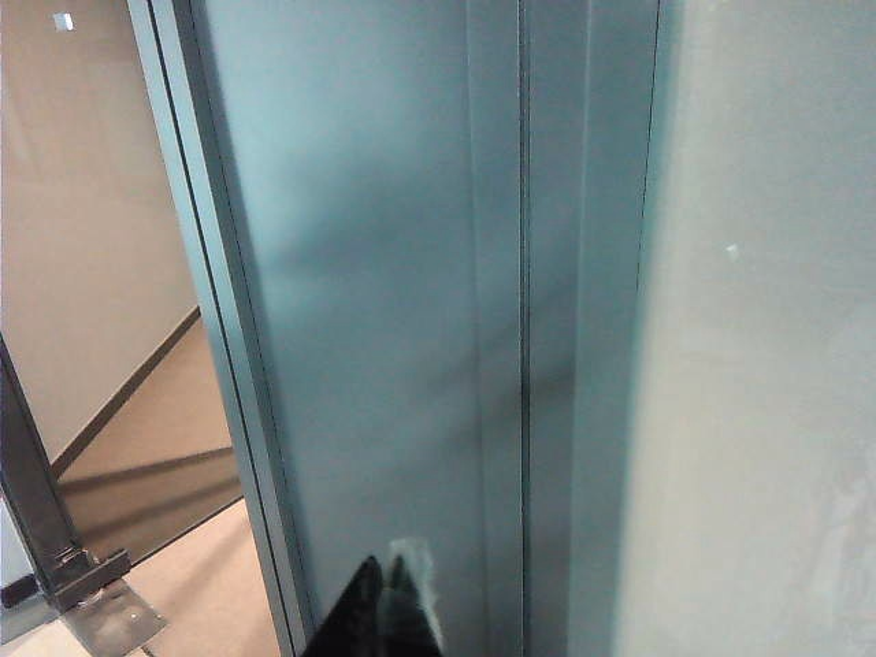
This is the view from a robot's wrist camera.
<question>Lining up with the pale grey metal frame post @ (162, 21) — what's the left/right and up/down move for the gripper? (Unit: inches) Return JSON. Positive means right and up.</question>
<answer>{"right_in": -6.6, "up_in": 1.7}</answer>
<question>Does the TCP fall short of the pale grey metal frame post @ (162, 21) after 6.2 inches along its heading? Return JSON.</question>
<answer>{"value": true}</answer>
